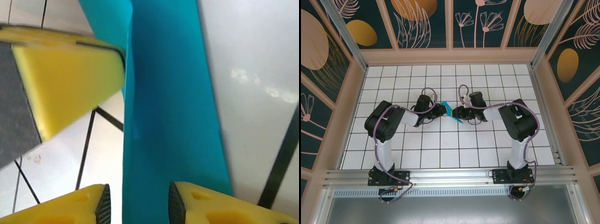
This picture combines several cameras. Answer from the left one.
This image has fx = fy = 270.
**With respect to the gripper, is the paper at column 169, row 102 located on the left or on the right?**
right

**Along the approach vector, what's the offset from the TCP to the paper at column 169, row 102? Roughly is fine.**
0.03 m

